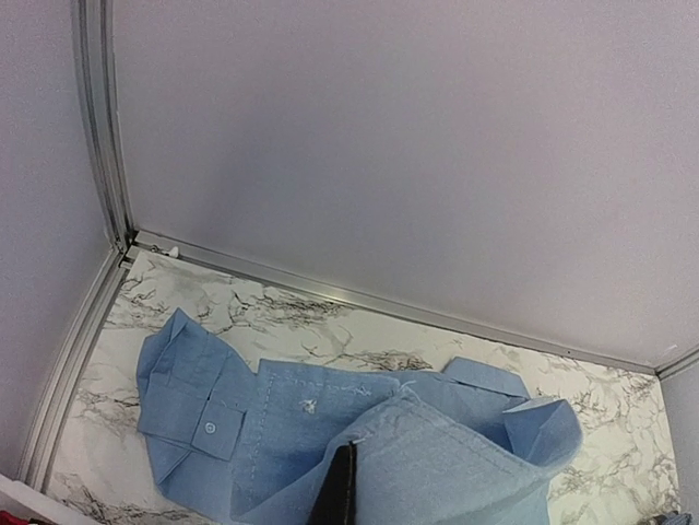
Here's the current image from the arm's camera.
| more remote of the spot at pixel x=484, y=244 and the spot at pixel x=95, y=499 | The spot at pixel x=484, y=244. |
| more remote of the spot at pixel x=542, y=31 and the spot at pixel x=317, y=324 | The spot at pixel x=317, y=324. |
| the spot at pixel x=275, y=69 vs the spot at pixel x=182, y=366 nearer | The spot at pixel x=275, y=69. |
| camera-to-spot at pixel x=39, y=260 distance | 299 millimetres. |
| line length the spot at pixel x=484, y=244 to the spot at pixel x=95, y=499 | 538 millimetres. |
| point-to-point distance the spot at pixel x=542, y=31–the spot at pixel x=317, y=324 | 419 millimetres. |
